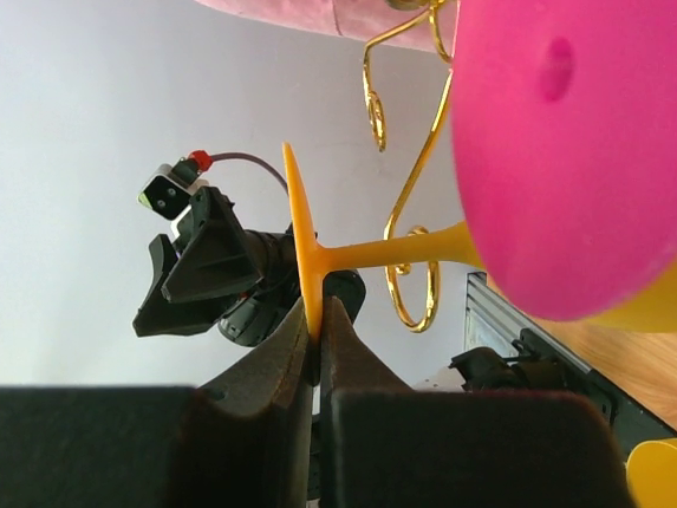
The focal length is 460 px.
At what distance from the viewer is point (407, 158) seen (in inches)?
32.40

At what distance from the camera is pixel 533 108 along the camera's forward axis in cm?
7.4

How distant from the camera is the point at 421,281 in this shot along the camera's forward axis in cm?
90.4

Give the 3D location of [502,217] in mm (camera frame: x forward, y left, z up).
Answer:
(89, -32, 7)

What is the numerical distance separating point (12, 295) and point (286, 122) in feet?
1.813

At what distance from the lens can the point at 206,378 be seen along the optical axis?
34.99 inches

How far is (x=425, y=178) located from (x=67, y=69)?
1.982 feet

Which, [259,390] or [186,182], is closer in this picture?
[259,390]

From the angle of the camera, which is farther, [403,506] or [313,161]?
[313,161]

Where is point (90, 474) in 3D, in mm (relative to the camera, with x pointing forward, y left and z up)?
(30, 16, -14)

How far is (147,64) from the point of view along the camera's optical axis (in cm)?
70.4

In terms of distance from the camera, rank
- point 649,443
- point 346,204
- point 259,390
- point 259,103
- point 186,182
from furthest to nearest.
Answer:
1. point 346,204
2. point 259,103
3. point 186,182
4. point 649,443
5. point 259,390

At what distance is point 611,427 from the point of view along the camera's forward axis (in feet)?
1.804

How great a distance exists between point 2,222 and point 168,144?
0.970 ft

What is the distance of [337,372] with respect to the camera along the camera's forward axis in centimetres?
8.6

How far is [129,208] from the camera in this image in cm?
76.6

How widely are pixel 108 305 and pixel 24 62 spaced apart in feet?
1.326

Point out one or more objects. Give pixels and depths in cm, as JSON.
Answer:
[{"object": "gold curl", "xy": [417, 279], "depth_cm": 90.2}]
